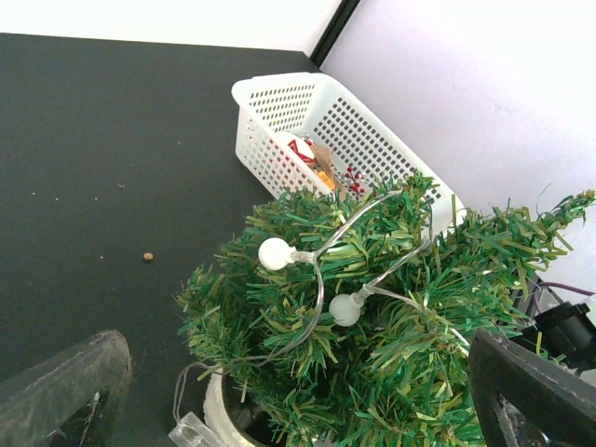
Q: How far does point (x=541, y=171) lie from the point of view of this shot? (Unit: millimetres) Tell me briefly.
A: Maybe 754mm.
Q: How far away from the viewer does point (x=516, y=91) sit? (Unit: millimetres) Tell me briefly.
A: I'd say 740mm.
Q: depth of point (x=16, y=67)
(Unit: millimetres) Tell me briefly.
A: Somewhere near 451mm.
